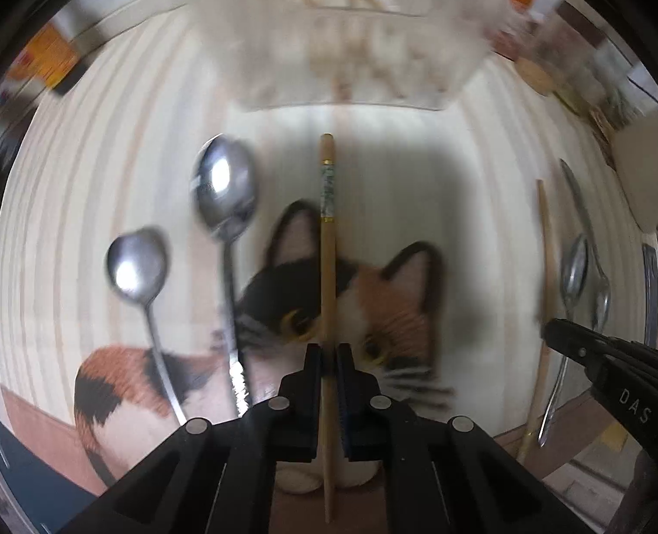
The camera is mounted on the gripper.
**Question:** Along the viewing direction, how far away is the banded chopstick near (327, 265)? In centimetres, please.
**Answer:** about 13.0 centimetres

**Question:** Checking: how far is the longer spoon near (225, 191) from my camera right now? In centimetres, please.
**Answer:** about 12.0 centimetres

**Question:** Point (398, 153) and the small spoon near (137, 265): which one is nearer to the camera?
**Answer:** the small spoon near (137, 265)

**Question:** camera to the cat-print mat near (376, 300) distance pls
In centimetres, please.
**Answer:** about 13.2 centimetres

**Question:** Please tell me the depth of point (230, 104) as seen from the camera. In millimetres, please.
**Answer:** about 143 millimetres

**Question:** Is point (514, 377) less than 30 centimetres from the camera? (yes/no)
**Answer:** yes

